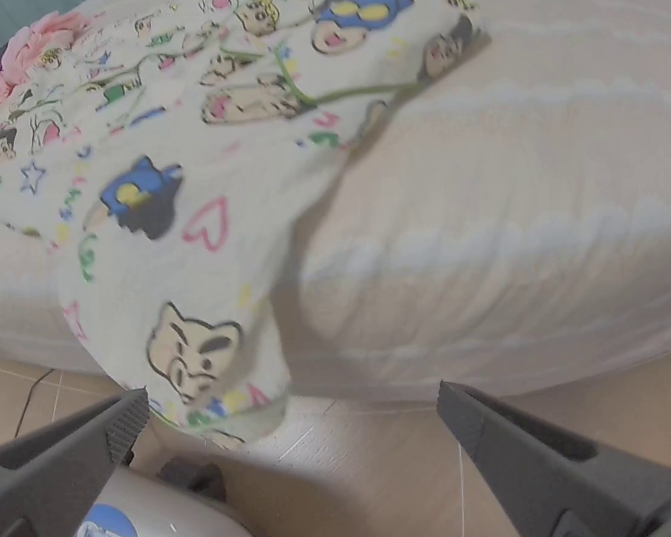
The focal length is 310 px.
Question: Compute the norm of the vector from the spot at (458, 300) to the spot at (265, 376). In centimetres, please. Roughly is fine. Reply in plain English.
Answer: Around 8 cm.

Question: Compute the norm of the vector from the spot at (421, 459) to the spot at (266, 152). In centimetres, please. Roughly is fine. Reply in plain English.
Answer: Around 48 cm.

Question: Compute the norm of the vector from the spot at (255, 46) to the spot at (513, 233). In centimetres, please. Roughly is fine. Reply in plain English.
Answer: Around 18 cm.

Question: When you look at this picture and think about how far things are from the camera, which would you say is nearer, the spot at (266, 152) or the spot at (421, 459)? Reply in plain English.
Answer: I'd say the spot at (266, 152).

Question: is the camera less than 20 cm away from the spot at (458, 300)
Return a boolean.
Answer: True

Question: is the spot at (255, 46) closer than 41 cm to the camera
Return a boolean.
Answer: True

